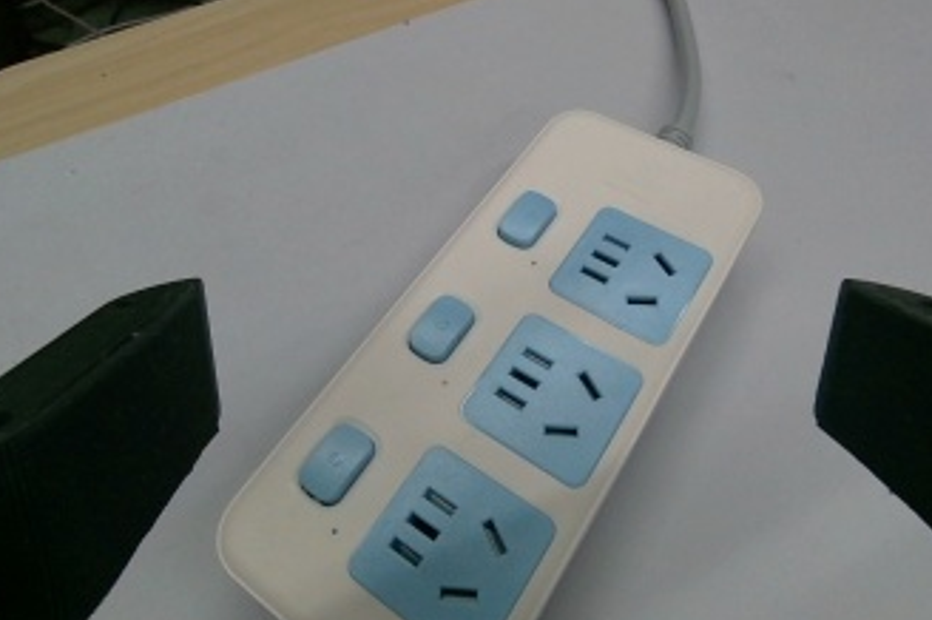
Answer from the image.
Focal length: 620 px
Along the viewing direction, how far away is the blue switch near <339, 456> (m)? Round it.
Maybe 0.14 m.
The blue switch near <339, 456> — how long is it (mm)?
About 18 mm, I think.
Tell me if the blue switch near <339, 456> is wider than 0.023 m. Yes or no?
no
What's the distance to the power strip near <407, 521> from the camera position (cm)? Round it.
Estimated at 13 cm.
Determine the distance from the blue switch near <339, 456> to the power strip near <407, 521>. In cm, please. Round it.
It comes to 2 cm.
